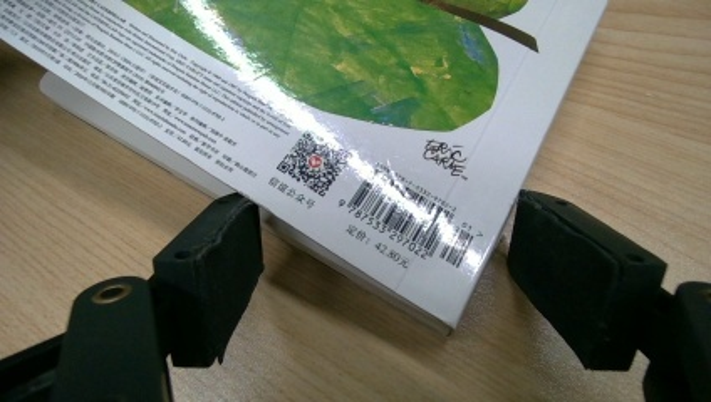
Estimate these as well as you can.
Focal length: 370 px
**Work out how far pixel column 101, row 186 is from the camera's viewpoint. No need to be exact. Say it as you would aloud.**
One hundred twenty-nine millimetres.

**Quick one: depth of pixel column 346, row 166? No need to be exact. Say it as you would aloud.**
Ninety-nine millimetres.

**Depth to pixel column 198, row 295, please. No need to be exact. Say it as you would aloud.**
Sixty-two millimetres.

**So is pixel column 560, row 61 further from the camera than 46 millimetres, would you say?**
Yep.

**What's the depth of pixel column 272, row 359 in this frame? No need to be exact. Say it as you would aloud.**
Ninety-eight millimetres.

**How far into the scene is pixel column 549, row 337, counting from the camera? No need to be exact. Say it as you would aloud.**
Ninety-four millimetres.

